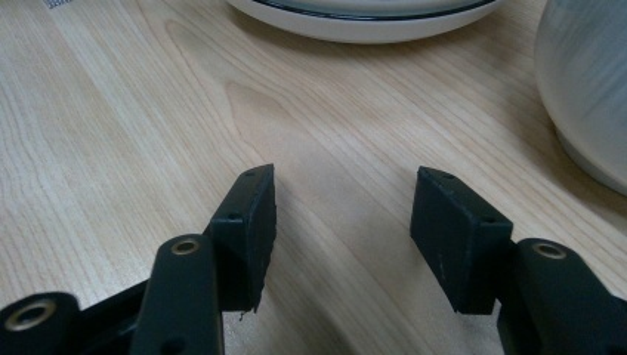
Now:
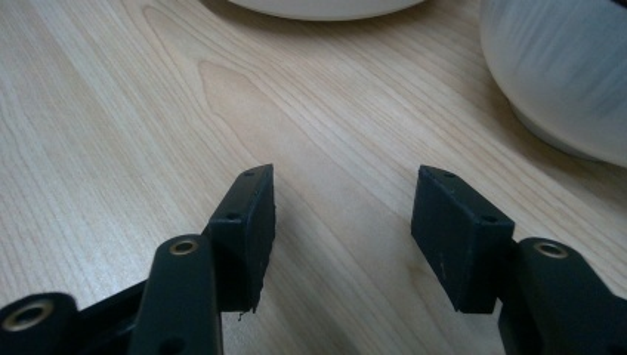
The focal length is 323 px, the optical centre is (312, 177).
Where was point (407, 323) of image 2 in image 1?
out of view
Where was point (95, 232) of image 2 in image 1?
[119, 274]
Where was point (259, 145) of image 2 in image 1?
[293, 179]
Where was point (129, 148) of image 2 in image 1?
[154, 178]
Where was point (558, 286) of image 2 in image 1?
on the gripper
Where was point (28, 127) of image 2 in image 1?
[48, 152]
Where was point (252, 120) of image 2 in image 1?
[284, 150]
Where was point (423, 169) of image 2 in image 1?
on the gripper
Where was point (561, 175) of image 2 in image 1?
[620, 221]
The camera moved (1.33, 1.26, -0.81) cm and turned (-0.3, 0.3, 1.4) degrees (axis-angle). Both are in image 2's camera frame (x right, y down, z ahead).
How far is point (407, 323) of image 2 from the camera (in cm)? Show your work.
Same point in image 1: out of view, so can't triangulate
Depth ≈ 9.3 cm
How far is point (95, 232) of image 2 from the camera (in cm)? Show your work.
Same point in image 1: (119, 274)
Lens distortion: small
Corrected for the turn = (119, 274) rotated by (0.3, -0.3, -1.4) degrees = (119, 277)
Disparity in y = 277 - 232 = 45 px
Pixels from centre = 277 - 177 = 100 px
Depth = (focal length × move down - pixels from centre × move ahead) / disparity = (323 × 1.26 - 100 × (-0.81)) / 45 = (406.98 - (-81)) / 45 = 487.98 / 45 = 10.8 cm
